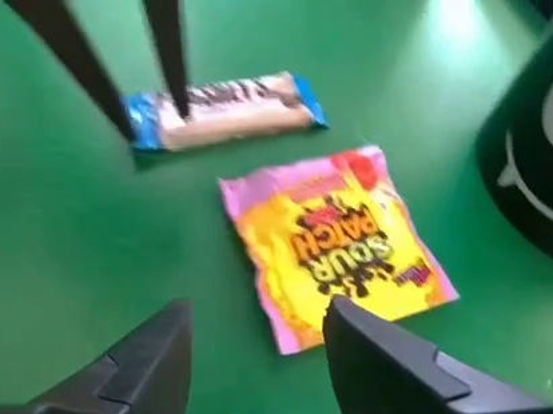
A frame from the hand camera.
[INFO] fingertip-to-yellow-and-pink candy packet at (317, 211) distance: 7 cm.
